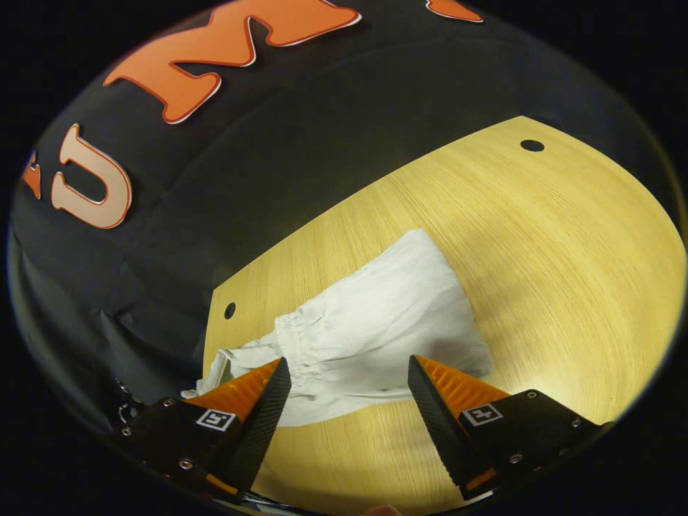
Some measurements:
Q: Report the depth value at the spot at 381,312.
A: 27.8 cm.
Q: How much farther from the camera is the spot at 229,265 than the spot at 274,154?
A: 21.3 cm.
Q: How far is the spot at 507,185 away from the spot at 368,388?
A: 40.2 cm.
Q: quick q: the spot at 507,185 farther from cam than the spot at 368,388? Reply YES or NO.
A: YES.
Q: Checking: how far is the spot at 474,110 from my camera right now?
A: 34.8 cm.
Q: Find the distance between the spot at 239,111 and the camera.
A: 26.8 cm.
